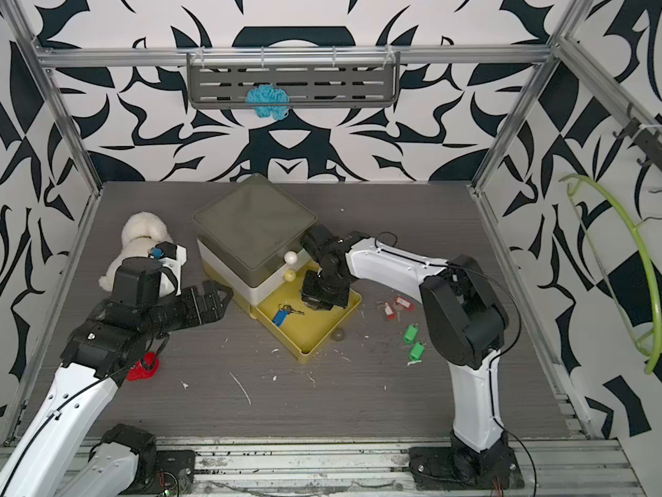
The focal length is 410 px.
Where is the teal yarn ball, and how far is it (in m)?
(268, 99), 0.929 m
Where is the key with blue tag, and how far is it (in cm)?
(282, 313), 95.5 cm
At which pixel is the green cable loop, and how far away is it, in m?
(659, 338), 0.648 m
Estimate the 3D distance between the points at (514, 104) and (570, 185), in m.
0.30
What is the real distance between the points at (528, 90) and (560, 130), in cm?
14.5
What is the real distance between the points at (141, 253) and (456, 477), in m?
0.78
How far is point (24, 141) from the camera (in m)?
0.92
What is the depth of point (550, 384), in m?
0.87
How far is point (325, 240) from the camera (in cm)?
80.4
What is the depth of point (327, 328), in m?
0.89
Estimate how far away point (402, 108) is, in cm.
109.0
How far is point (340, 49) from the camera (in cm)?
93.4
